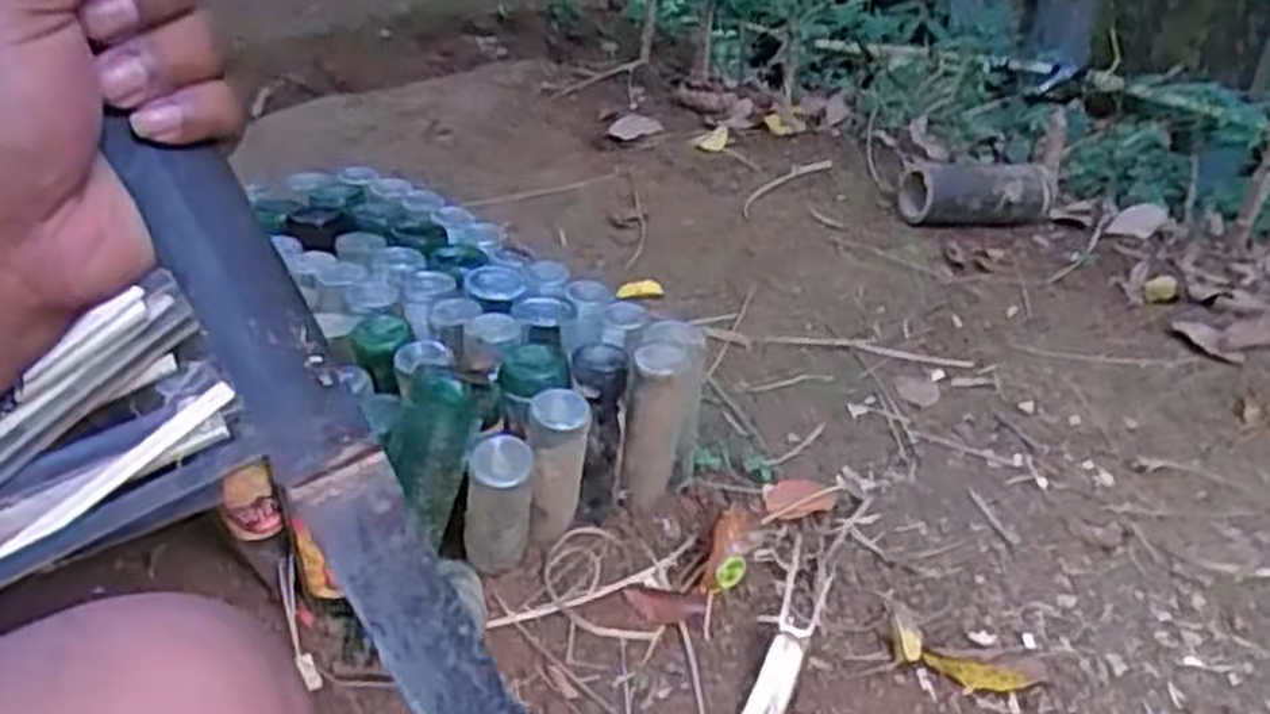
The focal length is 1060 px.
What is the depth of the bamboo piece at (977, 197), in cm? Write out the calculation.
Edge pixels: (896, 193), (1056, 193)
True span: about 28.4 cm
Apparent span = 1056 - 896 = 160 px
Distance = focal length * true span / apparent span = 1060 * 28.4 / 160 = 188.2 cm
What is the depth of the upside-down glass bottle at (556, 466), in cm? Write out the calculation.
Edge pixels: (552, 388), (552, 542)
True span: about 15.1 cm
Apparent span = 542 - 388 = 154 px
Distance = focal length * true span / apparent span = 1060 * 15.1 / 154 = 103.9 cm
